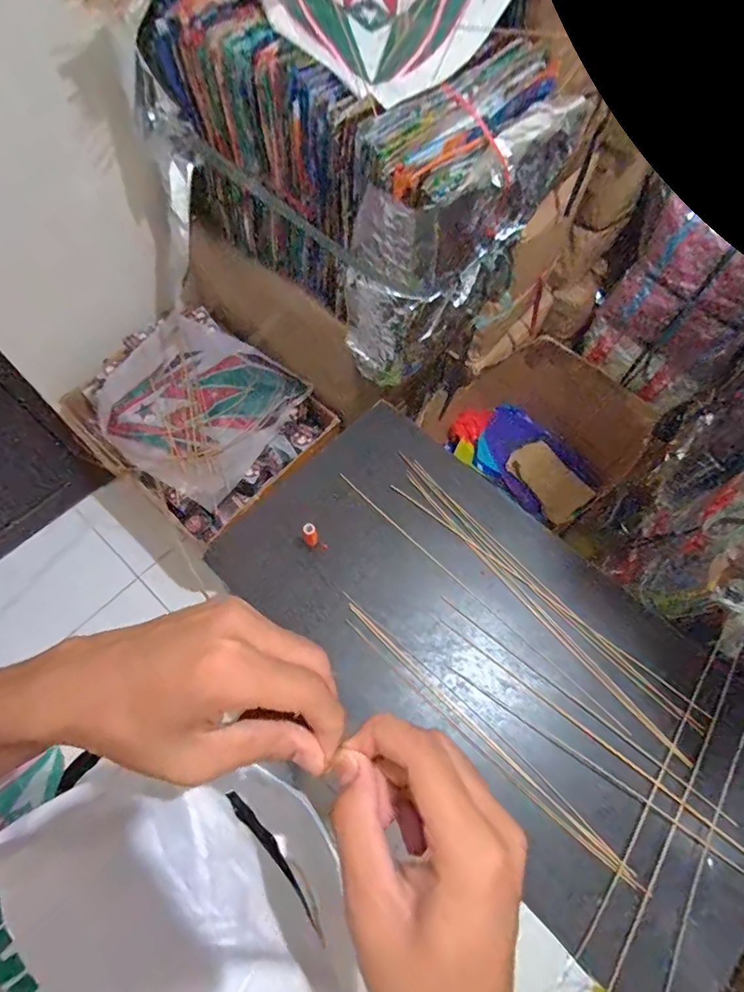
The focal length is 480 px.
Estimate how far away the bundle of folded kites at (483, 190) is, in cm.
82.2
